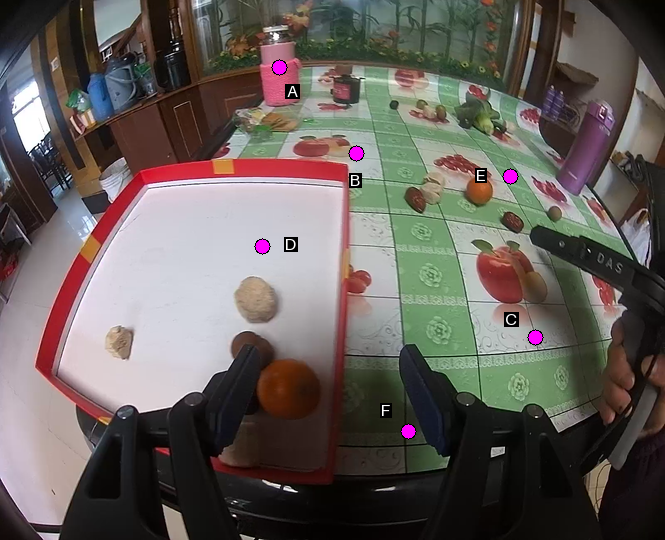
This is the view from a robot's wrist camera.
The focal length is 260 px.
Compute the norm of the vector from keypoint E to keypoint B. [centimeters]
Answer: 24.9 cm
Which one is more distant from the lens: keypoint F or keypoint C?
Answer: keypoint C
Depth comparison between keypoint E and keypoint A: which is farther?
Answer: keypoint A
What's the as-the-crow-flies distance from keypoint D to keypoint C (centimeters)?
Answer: 25.0 cm
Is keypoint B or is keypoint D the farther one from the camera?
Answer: keypoint B
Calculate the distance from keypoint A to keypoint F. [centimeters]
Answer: 57.2 cm
